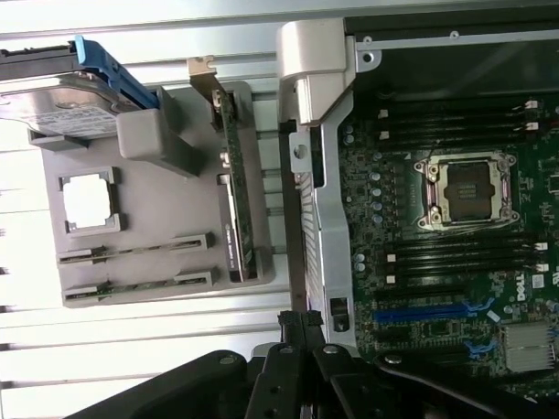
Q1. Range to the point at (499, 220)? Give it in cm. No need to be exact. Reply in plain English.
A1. 35 centimeters from the camera.

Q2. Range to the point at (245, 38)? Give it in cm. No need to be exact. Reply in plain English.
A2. 38 centimeters from the camera.

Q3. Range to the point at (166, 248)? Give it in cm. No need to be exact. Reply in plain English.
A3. 36 centimeters from the camera.

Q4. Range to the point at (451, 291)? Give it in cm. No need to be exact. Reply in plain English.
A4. 35 centimeters from the camera.

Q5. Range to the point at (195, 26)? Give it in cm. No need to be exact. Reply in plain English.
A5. 38 centimeters from the camera.

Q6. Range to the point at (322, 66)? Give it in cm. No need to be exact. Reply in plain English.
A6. 20 centimeters from the camera.

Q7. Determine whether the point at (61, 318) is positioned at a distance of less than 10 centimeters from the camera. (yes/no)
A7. no

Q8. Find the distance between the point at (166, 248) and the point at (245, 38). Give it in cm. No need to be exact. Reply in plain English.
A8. roughly 23 centimeters

